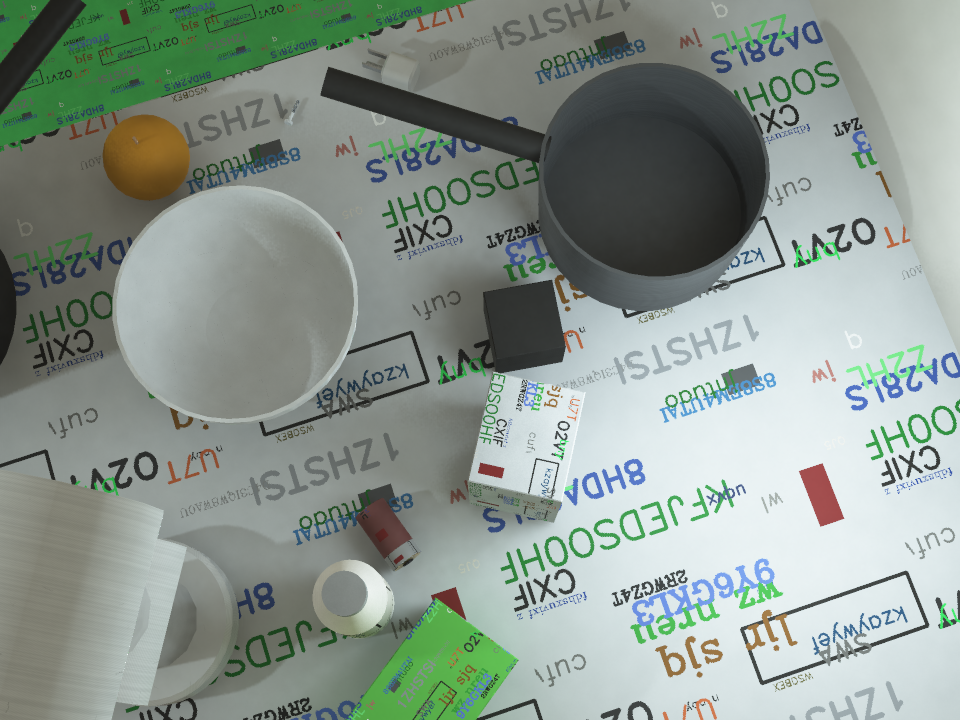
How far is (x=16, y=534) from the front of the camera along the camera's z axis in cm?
59.6

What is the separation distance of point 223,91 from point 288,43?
82.7 cm

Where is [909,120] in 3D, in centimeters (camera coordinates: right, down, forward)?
(32.0, -17.9, 106.2)

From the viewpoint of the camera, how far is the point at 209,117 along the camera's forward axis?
116.1cm

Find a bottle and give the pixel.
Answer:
[353,599]

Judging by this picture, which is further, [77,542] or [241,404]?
[241,404]

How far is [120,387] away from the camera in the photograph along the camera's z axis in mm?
1111

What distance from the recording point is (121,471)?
1.10 m

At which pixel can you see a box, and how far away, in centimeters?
(524, 447), 97.3 centimeters

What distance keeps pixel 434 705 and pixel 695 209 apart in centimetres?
43.9

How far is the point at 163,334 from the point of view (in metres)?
1.10

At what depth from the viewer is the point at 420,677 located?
99.3 centimetres

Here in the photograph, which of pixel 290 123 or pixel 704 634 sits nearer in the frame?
pixel 704 634

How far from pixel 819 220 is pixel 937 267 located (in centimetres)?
9.9

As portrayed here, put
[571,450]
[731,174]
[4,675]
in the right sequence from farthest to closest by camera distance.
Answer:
[731,174], [571,450], [4,675]

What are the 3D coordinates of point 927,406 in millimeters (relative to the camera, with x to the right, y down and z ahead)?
(347, 36, 1104)

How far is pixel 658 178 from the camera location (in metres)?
1.14

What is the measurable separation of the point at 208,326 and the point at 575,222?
11.87 inches

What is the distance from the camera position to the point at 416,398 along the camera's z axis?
3.634 ft
